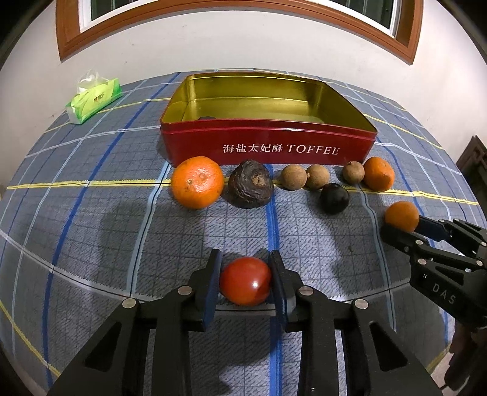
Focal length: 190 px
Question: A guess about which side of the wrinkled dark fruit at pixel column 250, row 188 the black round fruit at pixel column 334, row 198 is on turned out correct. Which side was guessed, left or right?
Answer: Right

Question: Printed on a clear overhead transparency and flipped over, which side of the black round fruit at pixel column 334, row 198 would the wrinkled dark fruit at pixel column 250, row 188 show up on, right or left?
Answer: Right

